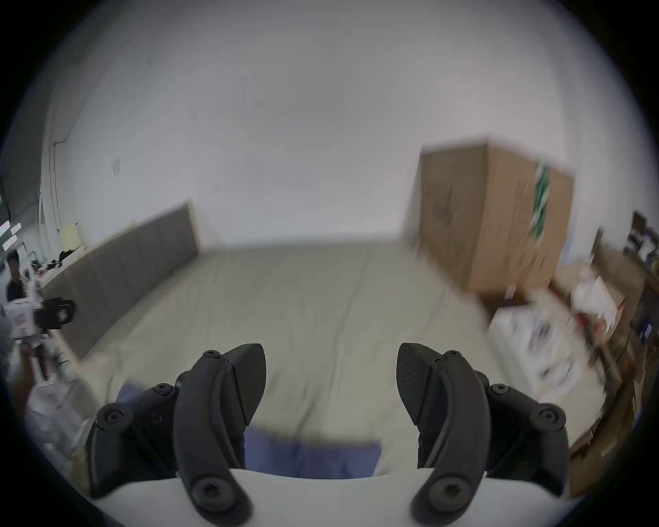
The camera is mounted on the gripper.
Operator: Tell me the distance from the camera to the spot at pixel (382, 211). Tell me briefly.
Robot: It's about 1.065 m away.
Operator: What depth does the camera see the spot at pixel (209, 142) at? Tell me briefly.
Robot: About 0.943 m from the camera.
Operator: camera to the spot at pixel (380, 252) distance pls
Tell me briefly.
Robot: That's 1.030 m.
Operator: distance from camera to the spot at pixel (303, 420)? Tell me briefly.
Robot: Approximately 0.302 m.
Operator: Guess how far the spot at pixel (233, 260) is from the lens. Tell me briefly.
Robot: About 1.120 m.
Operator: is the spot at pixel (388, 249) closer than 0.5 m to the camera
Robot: No
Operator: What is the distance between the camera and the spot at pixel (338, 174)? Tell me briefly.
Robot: Approximately 1.002 m.
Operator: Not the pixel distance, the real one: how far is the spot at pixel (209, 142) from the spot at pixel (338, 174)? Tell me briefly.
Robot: Looks like 0.881 m.
